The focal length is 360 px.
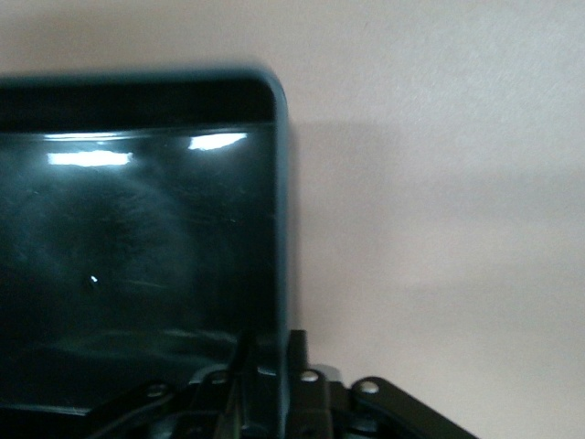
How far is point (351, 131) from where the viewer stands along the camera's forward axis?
22.5cm

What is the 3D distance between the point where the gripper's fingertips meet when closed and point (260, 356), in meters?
0.07

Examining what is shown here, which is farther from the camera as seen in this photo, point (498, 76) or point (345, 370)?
point (345, 370)

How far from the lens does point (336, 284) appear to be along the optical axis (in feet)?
0.80

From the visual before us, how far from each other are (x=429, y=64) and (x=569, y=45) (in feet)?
0.26

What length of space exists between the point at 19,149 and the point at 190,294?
0.14 metres

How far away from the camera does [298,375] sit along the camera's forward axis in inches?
4.64

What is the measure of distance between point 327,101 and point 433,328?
0.17m

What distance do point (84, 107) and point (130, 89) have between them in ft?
0.14

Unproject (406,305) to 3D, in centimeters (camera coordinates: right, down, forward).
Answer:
(7.7, 5.9, 24.3)

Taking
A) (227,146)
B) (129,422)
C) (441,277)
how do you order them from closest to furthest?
(129,422) < (227,146) < (441,277)

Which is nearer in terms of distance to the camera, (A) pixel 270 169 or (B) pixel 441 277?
(A) pixel 270 169

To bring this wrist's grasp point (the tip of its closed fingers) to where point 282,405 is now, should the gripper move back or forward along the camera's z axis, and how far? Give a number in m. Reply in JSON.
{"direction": "back", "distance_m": 0.023}

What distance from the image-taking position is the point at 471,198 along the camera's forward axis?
22.6 centimetres

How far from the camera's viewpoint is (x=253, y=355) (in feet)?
0.48

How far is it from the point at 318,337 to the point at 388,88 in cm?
17.3

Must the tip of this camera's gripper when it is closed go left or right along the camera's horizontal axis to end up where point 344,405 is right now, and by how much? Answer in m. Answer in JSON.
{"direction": "right", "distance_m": 0.026}

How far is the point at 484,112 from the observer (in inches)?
8.52

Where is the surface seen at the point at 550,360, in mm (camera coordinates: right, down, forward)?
(176, 96, 240)

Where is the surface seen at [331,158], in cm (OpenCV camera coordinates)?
(2.4, -4.0, 22.9)

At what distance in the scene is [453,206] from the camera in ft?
0.75

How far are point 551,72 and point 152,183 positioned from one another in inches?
9.86

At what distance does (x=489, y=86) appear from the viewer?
8.41 inches

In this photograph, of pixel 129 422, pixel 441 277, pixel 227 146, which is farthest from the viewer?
pixel 441 277

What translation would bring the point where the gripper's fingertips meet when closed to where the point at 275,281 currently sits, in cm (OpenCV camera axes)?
(-0.1, -2.2, 5.9)

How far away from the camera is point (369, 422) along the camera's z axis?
0.10 meters
